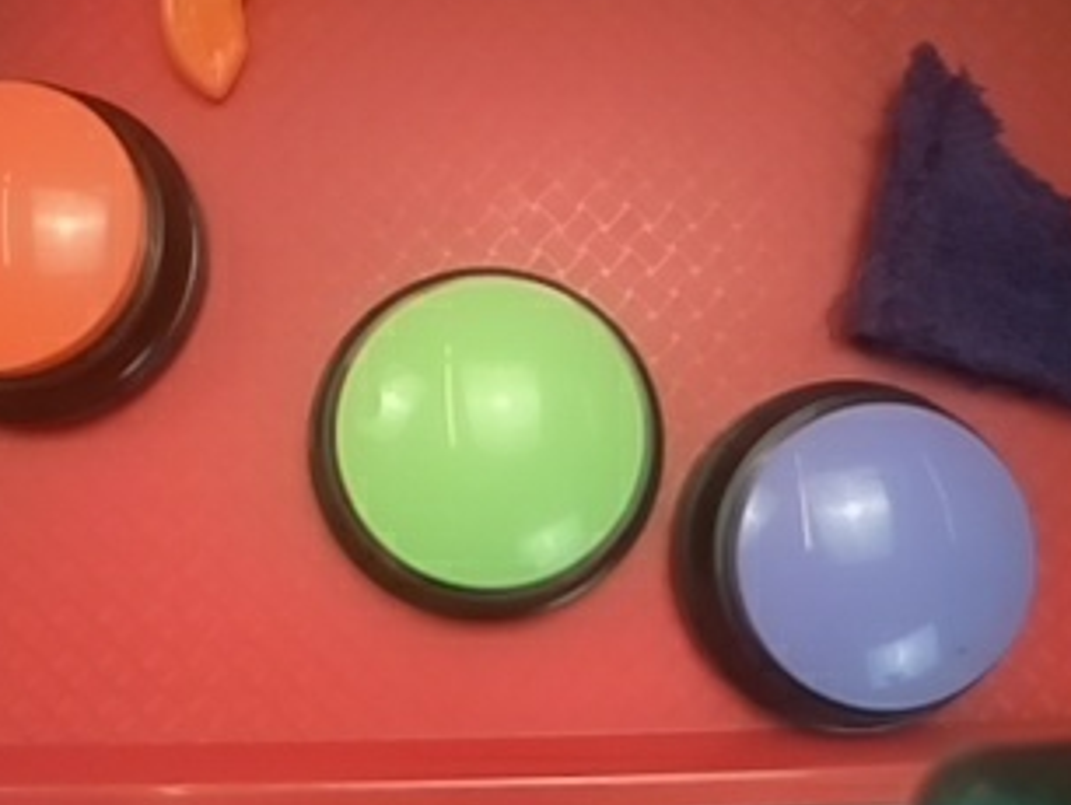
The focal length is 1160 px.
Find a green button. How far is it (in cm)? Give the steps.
Pixel: (488, 435)
Endpoints: (341, 534), (632, 352)
Size in the image = sqrt((632 - 341)^2 + (534 - 352)^2) = 343 px
Real size ≈ 7.9 cm
Depth = focal length * real size / size in the image = 1160 * 7.9 / 343 = 26.7 cm
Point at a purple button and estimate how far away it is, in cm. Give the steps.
Pixel: (880, 554)
Endpoints: (687, 556), (1034, 556)
Size in the image = 1034 - 687 = 347 px
Real size ≈ 8.1 cm
Depth = focal length * real size / size in the image = 1160 * 8.1 / 347 = 27.1 cm
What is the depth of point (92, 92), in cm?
29.6
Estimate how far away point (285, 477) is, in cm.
29.1
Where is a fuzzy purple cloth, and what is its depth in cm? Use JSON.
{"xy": [1009, 260], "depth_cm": 28.4}
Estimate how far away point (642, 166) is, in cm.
30.0
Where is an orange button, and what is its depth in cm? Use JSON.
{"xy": [12, 232], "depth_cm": 26.0}
